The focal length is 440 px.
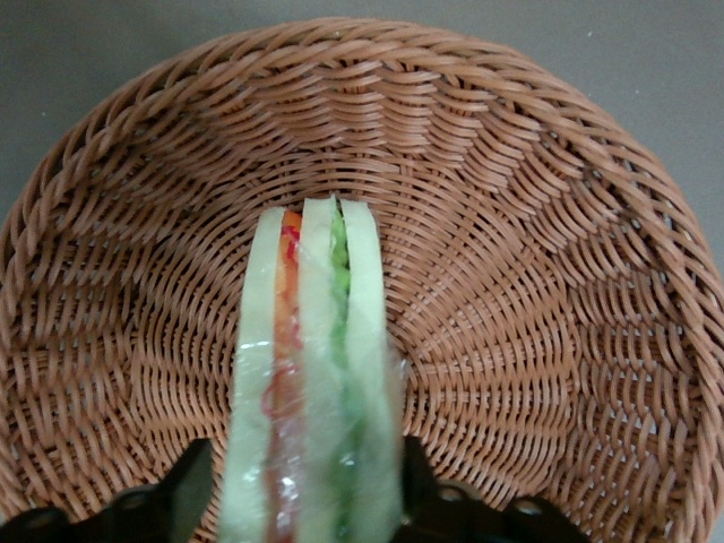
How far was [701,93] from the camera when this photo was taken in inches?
7.58

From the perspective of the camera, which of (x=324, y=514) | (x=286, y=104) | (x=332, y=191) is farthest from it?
(x=332, y=191)

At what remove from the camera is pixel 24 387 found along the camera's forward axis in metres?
0.176

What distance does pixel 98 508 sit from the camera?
0.647 feet

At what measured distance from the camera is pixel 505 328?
0.659 ft

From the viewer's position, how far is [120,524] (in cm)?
9.6

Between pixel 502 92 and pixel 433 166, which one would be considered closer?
pixel 502 92

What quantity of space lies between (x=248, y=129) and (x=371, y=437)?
127 mm

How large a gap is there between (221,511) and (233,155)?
134 millimetres

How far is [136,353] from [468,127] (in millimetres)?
179

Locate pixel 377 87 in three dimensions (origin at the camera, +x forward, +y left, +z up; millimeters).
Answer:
(166, -5, 72)

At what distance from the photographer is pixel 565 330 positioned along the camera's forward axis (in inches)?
7.79

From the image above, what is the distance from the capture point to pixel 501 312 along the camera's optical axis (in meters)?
0.200

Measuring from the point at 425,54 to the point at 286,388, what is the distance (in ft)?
0.407

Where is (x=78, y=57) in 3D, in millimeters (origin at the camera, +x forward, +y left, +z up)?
(201, 132, 101)

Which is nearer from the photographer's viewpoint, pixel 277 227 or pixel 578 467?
pixel 277 227

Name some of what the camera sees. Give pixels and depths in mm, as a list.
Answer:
- sandwich (311, 373): 143 mm

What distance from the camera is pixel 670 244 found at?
0.158 m
